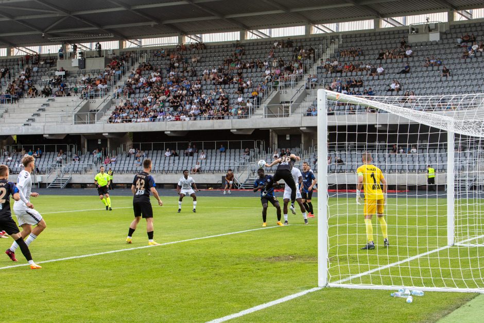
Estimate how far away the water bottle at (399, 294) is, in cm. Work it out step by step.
Edges: (391, 293), (410, 293)
Actual size ≈ 25.9 cm
Apparent size = 410 - 391 = 19 px
Focal length ≈ 600 px
Depth = focal length × actual size / apparent size = 600 × 25.9 / 19 = 817.9 cm
